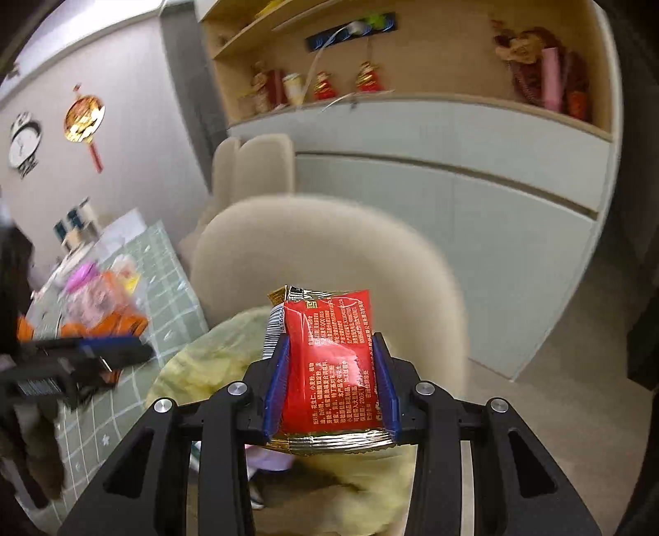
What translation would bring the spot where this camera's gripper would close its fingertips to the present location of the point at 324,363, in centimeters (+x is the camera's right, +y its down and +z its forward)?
(-0.3, -0.1, -2.9)

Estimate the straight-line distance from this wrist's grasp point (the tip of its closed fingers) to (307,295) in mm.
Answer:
32

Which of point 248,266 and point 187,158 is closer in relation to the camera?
point 248,266

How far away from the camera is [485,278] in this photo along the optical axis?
694mm

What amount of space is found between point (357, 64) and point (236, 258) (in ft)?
3.34

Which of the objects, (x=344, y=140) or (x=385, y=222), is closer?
(x=385, y=222)

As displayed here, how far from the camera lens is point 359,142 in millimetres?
736

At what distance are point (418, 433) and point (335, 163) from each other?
918mm

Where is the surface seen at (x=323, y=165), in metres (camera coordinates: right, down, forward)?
(-0.025, -0.427, 0.905)

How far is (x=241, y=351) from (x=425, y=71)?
100.3cm

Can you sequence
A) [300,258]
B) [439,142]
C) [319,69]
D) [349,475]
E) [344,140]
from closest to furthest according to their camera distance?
[349,475], [300,258], [439,142], [344,140], [319,69]

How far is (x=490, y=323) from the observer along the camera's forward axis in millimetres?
770

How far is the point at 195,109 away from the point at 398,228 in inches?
74.26

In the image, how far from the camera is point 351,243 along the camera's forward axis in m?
0.21

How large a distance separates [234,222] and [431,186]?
0.58m

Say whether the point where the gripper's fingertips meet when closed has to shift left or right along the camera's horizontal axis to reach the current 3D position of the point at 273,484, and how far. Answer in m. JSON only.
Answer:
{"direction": "left", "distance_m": 0.044}

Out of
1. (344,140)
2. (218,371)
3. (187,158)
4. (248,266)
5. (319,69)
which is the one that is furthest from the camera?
(187,158)

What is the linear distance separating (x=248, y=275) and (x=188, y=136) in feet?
7.08

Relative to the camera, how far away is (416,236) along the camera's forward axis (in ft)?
0.63

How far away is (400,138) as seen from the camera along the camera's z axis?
0.63 meters

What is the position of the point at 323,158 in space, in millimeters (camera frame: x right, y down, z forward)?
(-23, -443, 884)

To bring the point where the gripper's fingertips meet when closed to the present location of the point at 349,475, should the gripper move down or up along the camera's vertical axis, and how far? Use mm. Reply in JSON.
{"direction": "down", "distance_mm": 76}

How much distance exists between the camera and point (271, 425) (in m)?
0.07

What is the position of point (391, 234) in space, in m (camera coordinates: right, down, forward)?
(0.049, -0.034, 0.197)

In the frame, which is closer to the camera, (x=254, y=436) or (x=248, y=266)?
(x=254, y=436)

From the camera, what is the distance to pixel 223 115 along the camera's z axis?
1183mm

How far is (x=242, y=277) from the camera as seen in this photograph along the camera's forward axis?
0.29 m
